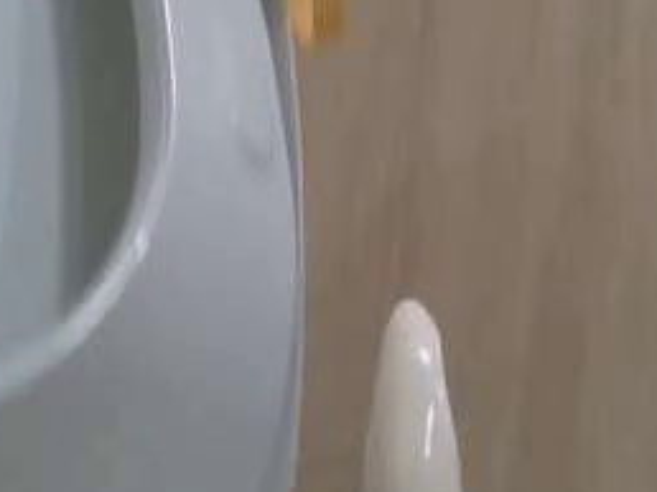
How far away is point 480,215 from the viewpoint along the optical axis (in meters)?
0.688

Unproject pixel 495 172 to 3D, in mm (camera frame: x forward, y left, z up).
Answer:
(691, -139, 46)

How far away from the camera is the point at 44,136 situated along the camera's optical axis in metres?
0.351

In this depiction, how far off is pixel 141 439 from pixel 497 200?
451 mm

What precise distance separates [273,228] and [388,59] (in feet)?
1.467

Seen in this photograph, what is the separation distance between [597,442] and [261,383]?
34.3cm

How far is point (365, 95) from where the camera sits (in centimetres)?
78.3

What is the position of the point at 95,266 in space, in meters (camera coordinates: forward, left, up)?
(0.340, 0.094, -0.007)

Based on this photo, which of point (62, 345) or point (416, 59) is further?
point (416, 59)

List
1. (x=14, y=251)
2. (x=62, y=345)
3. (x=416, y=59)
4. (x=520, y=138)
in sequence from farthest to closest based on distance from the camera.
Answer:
(x=416, y=59) > (x=520, y=138) > (x=14, y=251) > (x=62, y=345)

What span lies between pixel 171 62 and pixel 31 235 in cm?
7.7

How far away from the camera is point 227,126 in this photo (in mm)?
348

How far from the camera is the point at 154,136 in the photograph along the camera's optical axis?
317 mm

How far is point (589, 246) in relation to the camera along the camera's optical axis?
63.3 cm

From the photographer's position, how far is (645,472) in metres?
0.569

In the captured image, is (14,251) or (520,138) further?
(520,138)

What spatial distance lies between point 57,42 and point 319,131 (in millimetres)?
450

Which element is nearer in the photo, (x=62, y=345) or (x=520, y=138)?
(x=62, y=345)

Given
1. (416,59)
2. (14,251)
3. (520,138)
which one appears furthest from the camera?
(416,59)

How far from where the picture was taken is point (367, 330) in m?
0.713

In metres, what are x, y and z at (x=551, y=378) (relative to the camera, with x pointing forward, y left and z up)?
(0.622, -0.169, -0.076)

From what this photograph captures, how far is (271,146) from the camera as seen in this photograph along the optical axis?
0.373 m

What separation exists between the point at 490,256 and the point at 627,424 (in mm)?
153
